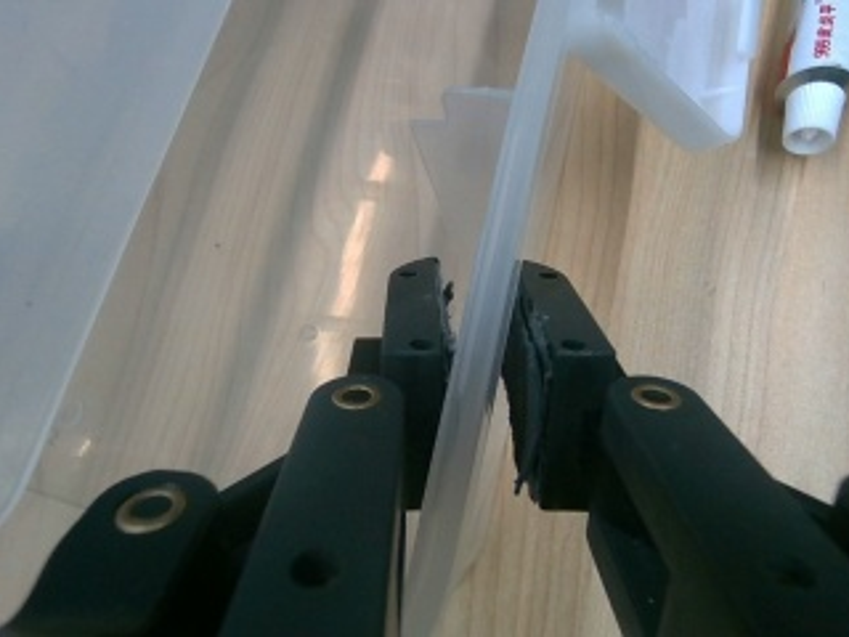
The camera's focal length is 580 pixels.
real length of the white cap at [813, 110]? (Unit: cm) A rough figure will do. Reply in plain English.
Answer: The longest visible dimension of the white cap at [813, 110] is 2 cm.
